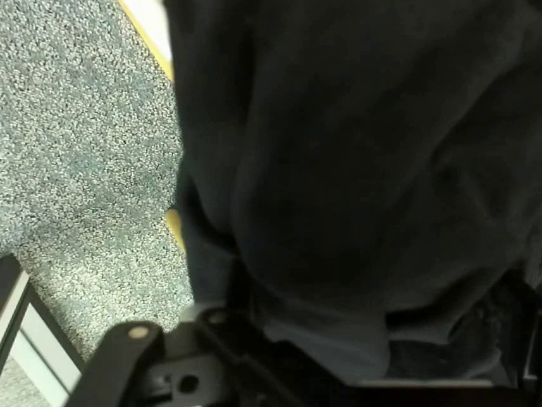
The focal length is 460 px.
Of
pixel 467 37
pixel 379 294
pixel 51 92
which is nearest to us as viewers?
pixel 467 37

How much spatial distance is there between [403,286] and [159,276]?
926 mm

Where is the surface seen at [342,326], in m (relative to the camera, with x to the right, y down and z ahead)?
(0.021, 0.036, 0.135)

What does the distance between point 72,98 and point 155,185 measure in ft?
0.708

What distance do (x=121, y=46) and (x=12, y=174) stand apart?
303 millimetres

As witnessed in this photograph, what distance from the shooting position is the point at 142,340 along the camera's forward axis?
0.105 metres

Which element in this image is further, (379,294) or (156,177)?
(156,177)

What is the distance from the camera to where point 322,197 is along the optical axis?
0.399ft

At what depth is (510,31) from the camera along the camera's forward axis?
0.355 ft

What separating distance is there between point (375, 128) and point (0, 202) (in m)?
0.913

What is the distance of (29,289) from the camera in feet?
2.991

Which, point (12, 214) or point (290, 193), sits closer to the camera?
point (290, 193)

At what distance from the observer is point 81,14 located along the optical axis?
799mm

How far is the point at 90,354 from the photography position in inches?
40.08

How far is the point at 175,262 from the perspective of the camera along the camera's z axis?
1004mm

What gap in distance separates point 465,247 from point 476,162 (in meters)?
0.024

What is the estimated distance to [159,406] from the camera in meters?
0.110

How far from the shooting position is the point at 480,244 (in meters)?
0.128

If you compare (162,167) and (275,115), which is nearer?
(275,115)

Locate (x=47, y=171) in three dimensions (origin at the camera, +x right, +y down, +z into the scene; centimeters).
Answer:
(-41.3, -5.9, 86.7)

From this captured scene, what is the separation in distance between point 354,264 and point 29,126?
85.2cm

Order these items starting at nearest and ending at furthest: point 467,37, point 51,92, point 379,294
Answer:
point 467,37 < point 379,294 < point 51,92

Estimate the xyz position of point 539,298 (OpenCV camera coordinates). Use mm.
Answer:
(76, 27, 130)
